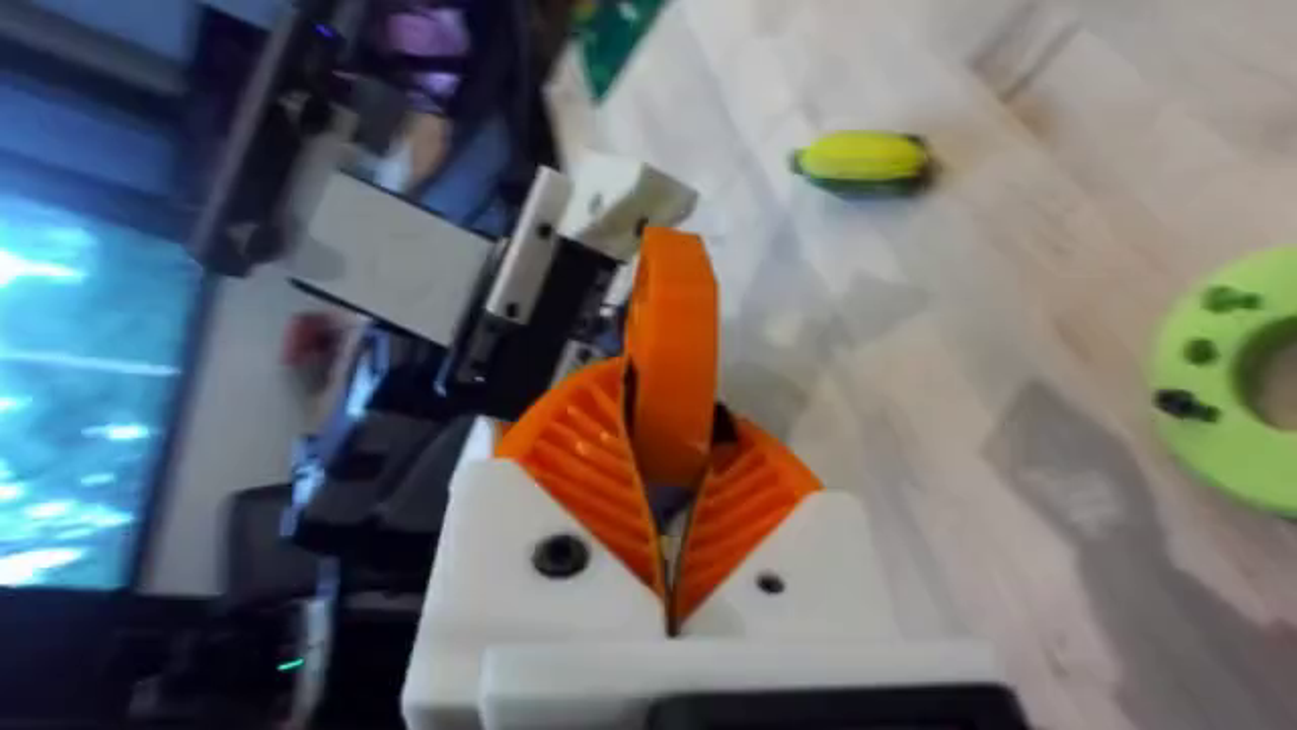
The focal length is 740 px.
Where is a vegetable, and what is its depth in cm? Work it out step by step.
Pixel: (864, 161)
Opposite edges: (862, 130), (862, 197)
Size in the image = 197 − 130 = 67 px
Real size ≈ 3.7 cm
Distance = focal length × real size ÷ size in the image = 740 × 3.7 ÷ 67 = 40.9 cm
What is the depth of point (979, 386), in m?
0.34
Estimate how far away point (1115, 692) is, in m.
0.27
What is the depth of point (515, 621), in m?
0.13
